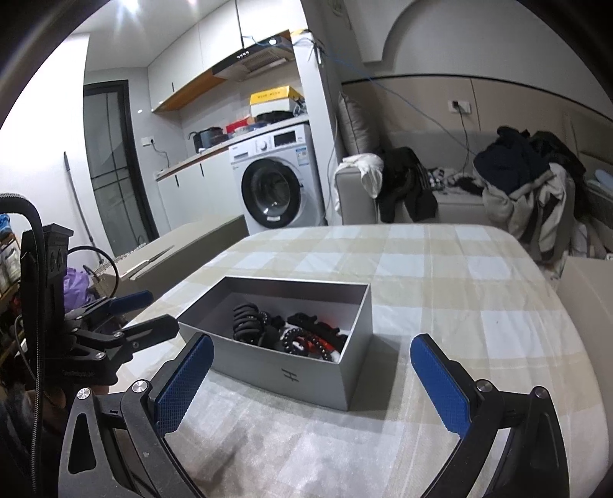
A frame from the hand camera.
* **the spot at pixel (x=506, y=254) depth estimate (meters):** 0.317
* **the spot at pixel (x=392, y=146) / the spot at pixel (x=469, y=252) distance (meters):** 1.402
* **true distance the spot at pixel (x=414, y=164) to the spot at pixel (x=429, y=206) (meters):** 0.368
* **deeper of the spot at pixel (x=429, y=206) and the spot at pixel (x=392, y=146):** spot at pixel (x=392, y=146)
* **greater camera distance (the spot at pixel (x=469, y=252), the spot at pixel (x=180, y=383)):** spot at pixel (x=469, y=252)
